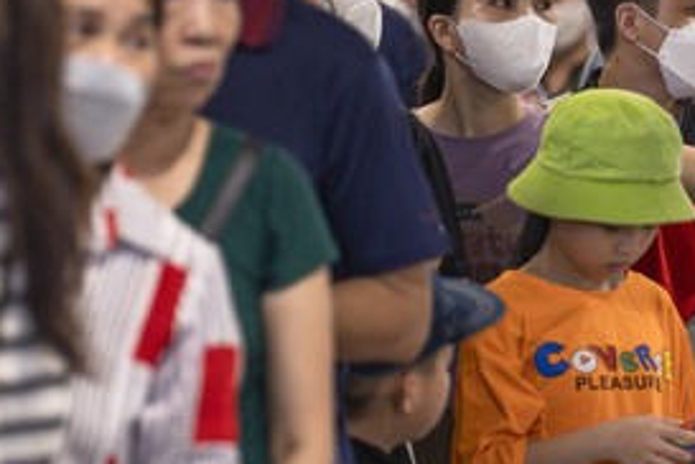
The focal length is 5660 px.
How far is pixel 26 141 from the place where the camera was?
17.5 feet

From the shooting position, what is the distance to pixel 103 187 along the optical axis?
5.65m

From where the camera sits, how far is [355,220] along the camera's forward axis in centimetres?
639

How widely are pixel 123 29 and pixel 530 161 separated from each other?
13.0 feet

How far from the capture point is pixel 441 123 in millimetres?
10219

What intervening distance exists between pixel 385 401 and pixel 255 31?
0.98m

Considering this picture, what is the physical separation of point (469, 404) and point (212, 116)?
7.92ft

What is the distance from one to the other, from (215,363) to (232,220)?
14.3 inches

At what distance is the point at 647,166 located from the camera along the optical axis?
8.78 meters

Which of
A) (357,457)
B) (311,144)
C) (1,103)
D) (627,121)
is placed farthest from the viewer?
(627,121)

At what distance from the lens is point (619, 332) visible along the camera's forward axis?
8.90 metres

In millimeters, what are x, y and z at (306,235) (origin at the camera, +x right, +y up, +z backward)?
(-43, -4, -6013)

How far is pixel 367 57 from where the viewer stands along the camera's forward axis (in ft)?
21.2

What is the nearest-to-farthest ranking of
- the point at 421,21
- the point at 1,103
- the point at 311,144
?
the point at 1,103, the point at 311,144, the point at 421,21

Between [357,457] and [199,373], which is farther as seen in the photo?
[357,457]

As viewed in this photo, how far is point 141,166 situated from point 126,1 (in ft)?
1.20

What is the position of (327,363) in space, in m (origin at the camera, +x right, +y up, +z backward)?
(-0.02, -0.14, -6.07)

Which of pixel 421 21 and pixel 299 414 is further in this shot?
pixel 421 21

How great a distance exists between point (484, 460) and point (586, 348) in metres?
0.28

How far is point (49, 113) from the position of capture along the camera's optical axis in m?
5.37

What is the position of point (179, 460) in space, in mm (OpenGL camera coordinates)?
(-166, -226, -5618)

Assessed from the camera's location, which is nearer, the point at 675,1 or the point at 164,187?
the point at 164,187

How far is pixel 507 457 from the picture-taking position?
8644mm
